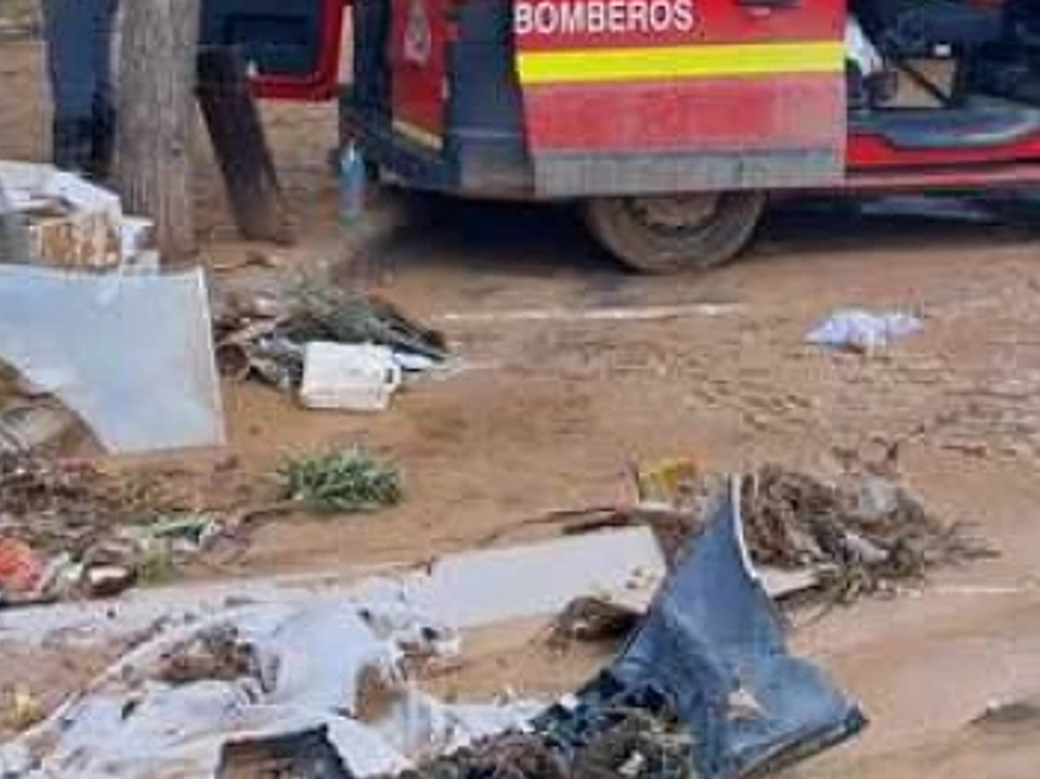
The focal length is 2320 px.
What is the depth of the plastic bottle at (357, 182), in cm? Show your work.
Opposite edges: (349, 140), (352, 223)
Real size ≈ 33.1 cm
Size in the image = sqrt((352 - 349)^2 + (223 - 140)^2) = 83 px
Depth = focal length * real size / size in the image = 2320 * 33.1 / 83 = 925.2 cm
